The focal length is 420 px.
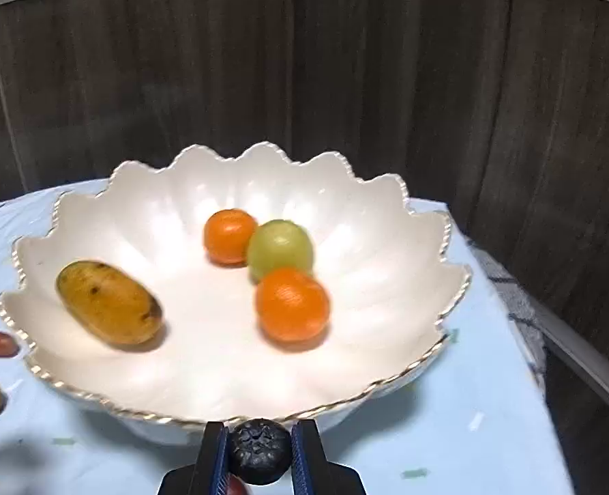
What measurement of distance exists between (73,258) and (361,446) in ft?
0.761

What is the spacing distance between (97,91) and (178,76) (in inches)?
4.68

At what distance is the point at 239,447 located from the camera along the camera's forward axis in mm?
105

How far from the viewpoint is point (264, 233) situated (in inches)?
11.23

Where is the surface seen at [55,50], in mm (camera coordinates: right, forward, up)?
(-315, 448, 281)

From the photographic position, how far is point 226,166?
0.366 m

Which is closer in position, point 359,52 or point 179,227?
point 179,227

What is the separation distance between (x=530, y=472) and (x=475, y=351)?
0.307 ft

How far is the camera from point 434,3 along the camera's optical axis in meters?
0.393

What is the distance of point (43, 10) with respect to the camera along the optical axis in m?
0.410

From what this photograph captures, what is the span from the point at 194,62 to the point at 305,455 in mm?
601

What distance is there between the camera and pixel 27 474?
0.165 m

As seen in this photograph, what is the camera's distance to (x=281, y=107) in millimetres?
690

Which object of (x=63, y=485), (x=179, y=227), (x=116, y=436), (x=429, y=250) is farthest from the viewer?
(x=179, y=227)

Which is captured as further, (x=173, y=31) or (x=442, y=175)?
(x=173, y=31)

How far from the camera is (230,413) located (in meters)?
0.205

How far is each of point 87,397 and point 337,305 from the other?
7.10 inches

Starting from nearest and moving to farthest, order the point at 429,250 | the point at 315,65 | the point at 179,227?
1. the point at 429,250
2. the point at 179,227
3. the point at 315,65

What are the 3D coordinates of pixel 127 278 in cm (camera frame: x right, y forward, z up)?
(-10.3, 23.1, -1.6)

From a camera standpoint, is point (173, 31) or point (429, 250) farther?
point (173, 31)

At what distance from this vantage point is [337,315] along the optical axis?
0.919ft

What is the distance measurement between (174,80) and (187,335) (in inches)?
17.75

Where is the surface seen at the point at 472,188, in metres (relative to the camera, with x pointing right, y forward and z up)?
(0.184, 0.435, 0.069)
